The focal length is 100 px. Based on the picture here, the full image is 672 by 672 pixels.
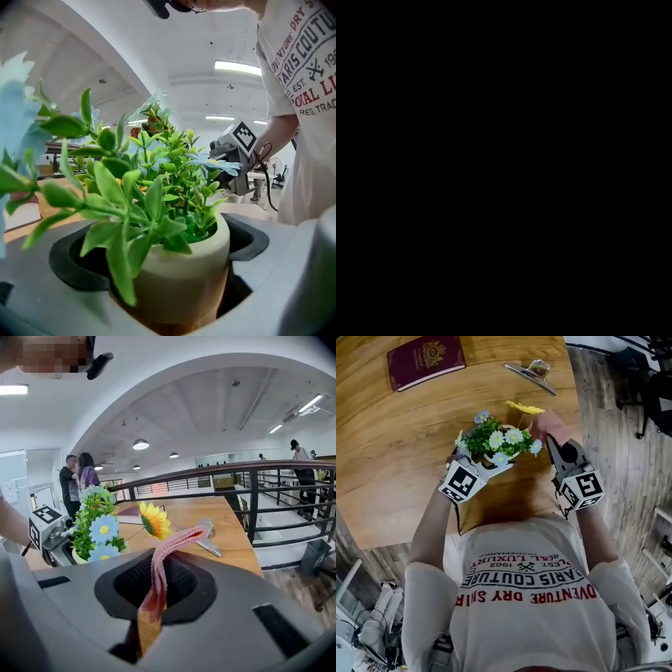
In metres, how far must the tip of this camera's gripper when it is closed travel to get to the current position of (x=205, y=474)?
0.824

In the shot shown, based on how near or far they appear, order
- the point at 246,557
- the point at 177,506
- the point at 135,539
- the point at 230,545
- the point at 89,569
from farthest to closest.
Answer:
the point at 177,506
the point at 135,539
the point at 230,545
the point at 246,557
the point at 89,569

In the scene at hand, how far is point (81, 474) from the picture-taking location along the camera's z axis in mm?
1049

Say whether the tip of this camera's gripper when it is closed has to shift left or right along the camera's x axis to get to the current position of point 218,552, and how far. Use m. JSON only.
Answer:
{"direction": "right", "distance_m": 0.135}

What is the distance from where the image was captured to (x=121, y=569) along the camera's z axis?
0.196 ft

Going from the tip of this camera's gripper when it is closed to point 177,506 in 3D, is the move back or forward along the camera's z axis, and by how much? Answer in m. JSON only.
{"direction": "forward", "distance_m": 0.540}

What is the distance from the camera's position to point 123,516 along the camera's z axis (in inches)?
18.34

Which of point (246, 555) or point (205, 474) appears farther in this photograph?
point (205, 474)

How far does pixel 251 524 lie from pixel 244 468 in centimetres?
50.4

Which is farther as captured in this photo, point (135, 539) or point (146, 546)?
point (135, 539)

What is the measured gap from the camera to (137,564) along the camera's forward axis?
7.0 cm

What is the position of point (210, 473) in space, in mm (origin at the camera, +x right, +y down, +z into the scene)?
(359, -251, 777)

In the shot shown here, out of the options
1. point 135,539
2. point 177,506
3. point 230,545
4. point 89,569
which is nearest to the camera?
point 89,569

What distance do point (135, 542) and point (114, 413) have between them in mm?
1768

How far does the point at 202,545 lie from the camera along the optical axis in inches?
9.78

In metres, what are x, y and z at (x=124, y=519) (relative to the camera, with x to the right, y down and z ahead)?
(-0.219, 0.079, 0.470)

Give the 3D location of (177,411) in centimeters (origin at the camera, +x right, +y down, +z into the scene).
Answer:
(42.6, -351.7, 293.4)

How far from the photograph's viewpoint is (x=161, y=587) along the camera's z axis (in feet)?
0.274

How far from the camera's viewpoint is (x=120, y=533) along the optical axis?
37.0 cm

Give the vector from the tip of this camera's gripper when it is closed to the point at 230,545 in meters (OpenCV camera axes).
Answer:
(0.178, 0.059, 0.123)

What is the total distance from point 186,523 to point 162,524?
0.251m

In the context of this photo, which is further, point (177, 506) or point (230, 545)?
point (177, 506)

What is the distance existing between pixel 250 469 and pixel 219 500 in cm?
38.9

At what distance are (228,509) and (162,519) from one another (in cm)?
42.1

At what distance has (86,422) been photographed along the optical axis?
3.681 ft

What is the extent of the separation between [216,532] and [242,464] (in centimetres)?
68.0

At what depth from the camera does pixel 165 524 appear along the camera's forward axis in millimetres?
164
